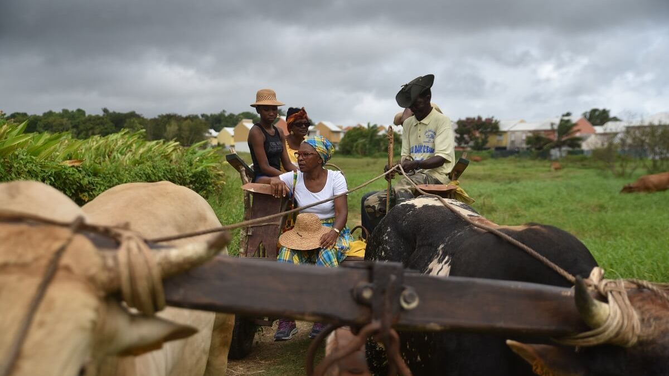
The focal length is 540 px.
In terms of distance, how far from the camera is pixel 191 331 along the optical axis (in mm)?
1650

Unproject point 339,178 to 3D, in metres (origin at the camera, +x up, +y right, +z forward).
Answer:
(0.09, 0.05, 5.07)

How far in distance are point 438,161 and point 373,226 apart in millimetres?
952

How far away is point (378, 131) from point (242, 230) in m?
50.5

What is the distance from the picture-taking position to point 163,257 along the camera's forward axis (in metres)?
1.46

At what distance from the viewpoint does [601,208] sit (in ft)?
46.9

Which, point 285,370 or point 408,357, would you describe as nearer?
point 408,357

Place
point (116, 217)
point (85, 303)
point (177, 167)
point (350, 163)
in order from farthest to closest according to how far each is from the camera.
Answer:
point (350, 163) → point (177, 167) → point (116, 217) → point (85, 303)

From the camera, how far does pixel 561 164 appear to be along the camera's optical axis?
3803 cm

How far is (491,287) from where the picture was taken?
1.73 metres

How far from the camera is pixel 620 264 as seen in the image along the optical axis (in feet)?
21.5

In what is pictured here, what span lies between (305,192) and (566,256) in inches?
109

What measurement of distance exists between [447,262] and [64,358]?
2.16 metres

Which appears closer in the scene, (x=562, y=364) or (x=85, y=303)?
(x=85, y=303)

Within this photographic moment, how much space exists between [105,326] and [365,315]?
0.74 m

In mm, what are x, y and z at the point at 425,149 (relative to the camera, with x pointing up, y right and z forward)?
(403, 954, 5676)

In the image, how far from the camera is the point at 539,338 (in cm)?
238

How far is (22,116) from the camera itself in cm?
1596

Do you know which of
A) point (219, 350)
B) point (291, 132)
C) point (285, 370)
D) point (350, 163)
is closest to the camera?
point (219, 350)

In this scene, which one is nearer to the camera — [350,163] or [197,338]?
[197,338]

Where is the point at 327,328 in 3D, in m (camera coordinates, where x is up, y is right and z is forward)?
(-0.48, -0.02, 1.85)

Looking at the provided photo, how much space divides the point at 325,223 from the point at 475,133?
2306 inches

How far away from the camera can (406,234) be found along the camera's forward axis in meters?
3.83
